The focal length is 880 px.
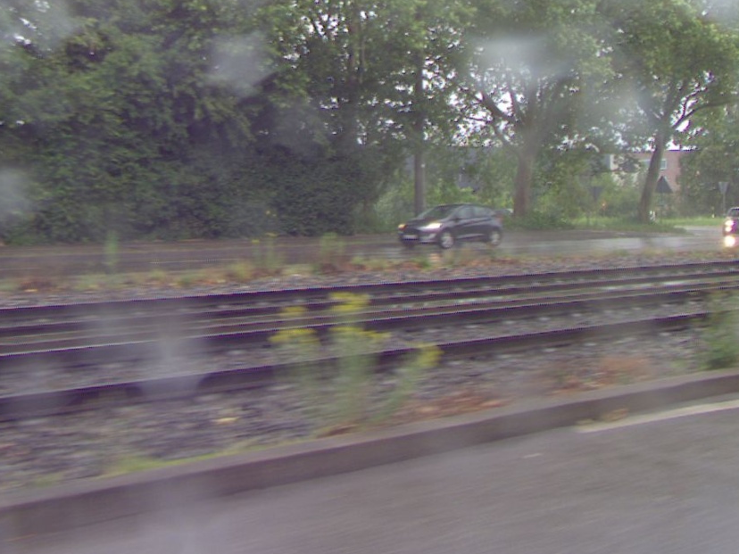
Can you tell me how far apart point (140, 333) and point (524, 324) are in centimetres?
442

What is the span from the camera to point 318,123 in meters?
32.5

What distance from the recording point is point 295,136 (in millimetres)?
33545

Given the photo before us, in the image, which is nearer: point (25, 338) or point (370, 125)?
point (25, 338)

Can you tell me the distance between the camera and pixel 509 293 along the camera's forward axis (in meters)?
12.5

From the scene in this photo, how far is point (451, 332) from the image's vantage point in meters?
9.76

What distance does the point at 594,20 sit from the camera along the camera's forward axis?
120 feet

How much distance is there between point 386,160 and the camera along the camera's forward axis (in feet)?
121

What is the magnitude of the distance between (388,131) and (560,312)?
2713 cm

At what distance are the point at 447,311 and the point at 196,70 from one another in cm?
1996

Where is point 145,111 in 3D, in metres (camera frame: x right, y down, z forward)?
(-7.37, -5.24, 28.14)

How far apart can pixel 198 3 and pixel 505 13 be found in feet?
52.5

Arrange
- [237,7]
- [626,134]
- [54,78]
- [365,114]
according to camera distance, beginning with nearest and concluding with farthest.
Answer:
[54,78] → [237,7] → [365,114] → [626,134]

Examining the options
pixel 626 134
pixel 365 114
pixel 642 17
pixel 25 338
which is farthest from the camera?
pixel 626 134

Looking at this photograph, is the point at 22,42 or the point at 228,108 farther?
the point at 228,108

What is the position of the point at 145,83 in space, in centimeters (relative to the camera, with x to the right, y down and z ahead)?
(-721, -601, 2739)

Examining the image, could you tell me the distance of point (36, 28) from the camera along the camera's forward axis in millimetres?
26115

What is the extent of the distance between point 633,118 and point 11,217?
38.1 meters

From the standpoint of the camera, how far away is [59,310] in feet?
34.0

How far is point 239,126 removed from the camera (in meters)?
29.5

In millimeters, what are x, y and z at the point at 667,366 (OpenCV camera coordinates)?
(2208, 629, 7469)

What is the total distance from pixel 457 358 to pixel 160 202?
75.6ft
